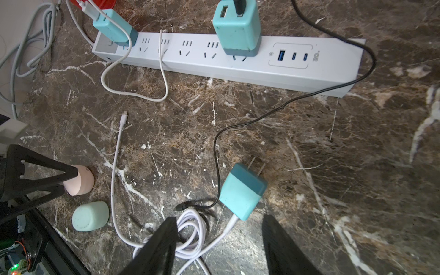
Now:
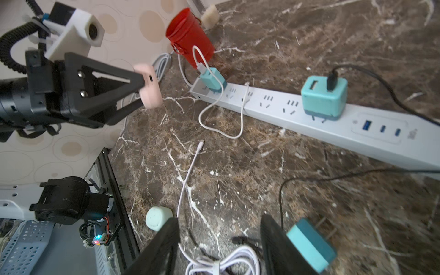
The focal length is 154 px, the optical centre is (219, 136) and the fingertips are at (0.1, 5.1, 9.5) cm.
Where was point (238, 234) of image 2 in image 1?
[182, 200]
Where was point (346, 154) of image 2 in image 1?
[268, 92]
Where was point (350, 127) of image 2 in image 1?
[268, 60]
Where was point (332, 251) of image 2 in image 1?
[263, 185]
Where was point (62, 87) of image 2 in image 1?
out of view
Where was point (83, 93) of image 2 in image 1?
out of view
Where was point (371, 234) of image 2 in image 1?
[292, 158]
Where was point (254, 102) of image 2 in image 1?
[172, 51]
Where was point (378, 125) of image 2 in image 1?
[290, 53]
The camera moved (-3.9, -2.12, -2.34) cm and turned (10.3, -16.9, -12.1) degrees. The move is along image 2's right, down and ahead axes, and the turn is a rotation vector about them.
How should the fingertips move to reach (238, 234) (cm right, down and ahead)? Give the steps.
Same point in image 1: (182, 200)
Lens distortion: small
Without the rotation = (182, 200) rotated by (-10.3, 16.9, 12.1) degrees = (211, 227)
Parallax in x = 211 - 238 = -27 px
Pixels from centre = 211 - 219 = -8 px
Depth = (focal length × move right - pixels from centre × move ahead) / parallax = (154 × (-3.9) - (-8) × (-2.34)) / (-27) = (-600.6 - 18.72) / (-27) = -619.32 / (-27) = 22.9 cm
Right of the camera ≈ 2.9 cm
Down from the camera ≈ 13.5 cm
From the fingertips = (right, down, depth) - fingertips = (2.9, 13.5, 22.9) - (0.1, 5.1, 9.5) = (2.8, 8.4, 13.4) cm
Between the fingers? no
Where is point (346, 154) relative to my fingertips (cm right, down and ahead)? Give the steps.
Same point in image 1: (268, 92)
Lens distortion: small, but non-square pixels can throw off triangulation
Estimated depth ≈ 19.8 cm
Right of the camera = (x - centre x) × depth / focal length = (346 - 219) × 19.8 / 154 = 16.3 cm
Down from the camera = (y - centre y) × depth / focal length = (154 - 136) × 19.8 / 154 = 2.3 cm
From the fingertips = (right, down, depth) - fingertips = (16.3, 2.3, 19.8) - (0.1, 5.1, 9.5) = (16.2, -2.8, 10.3) cm
Between the fingers? no
